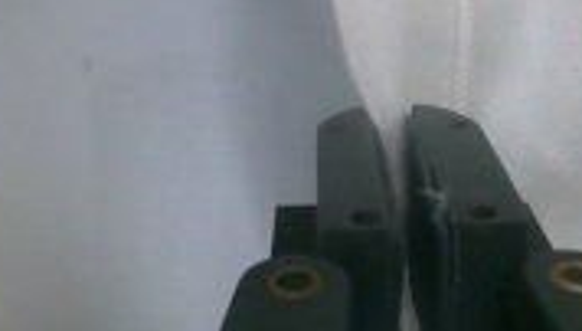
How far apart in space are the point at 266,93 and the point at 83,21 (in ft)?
0.21

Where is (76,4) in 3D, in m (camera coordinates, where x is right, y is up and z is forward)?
(-0.065, 0.049, 0.218)

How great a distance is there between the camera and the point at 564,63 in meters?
0.11

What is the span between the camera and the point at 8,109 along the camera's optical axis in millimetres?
203

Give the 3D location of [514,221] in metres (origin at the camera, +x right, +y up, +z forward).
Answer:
(0.024, -0.006, 0.074)

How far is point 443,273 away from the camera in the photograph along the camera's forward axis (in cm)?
8.0

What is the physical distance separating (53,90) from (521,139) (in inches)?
5.42

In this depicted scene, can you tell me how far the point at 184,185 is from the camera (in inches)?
7.18

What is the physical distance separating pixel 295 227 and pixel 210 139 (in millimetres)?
102

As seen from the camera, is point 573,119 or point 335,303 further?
point 573,119

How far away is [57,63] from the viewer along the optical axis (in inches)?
8.18

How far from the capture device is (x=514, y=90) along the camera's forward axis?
0.384 feet

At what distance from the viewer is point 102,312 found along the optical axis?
169 millimetres

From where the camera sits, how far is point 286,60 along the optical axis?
19.7 cm

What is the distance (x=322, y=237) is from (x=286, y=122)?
111mm

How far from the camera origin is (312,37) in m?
0.20

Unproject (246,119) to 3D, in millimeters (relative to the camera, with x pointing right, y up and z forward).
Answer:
(-11, 12, 189)

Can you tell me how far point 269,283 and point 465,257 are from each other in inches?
0.84

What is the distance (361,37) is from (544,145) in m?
0.04
